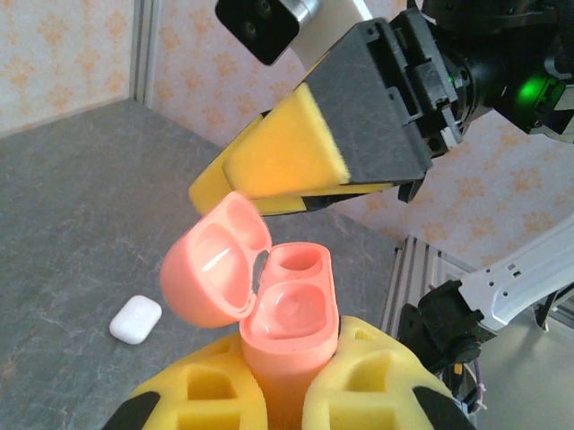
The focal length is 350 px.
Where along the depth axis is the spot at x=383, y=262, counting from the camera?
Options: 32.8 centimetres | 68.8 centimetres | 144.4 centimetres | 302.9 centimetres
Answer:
68.8 centimetres
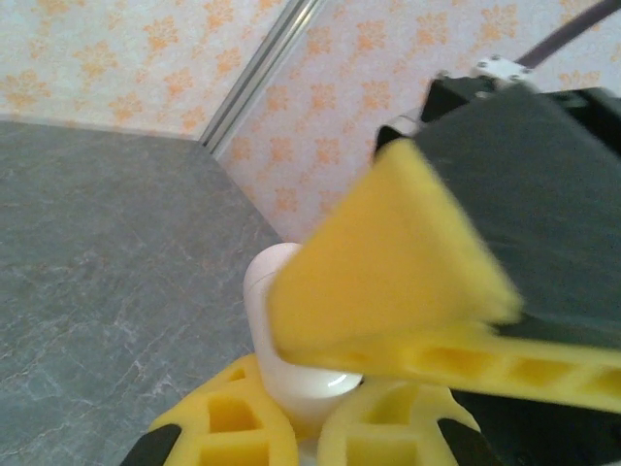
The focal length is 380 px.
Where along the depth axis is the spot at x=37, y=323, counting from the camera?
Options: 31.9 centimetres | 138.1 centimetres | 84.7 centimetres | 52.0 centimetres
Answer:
31.9 centimetres
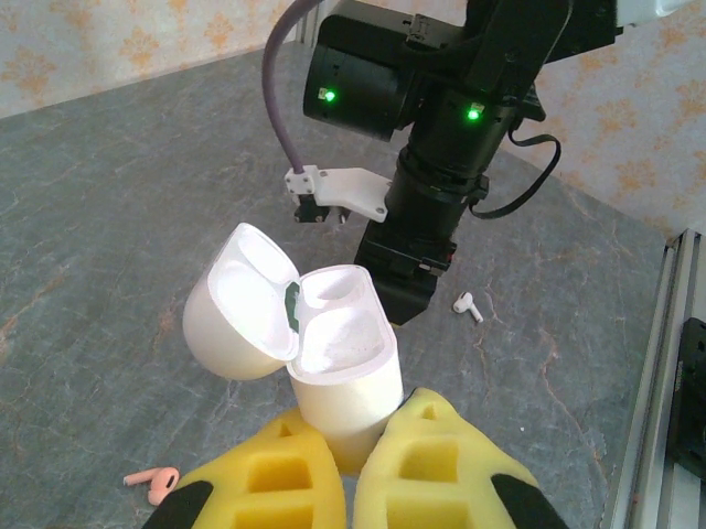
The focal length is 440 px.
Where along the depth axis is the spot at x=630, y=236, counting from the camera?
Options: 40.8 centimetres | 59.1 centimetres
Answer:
59.1 centimetres
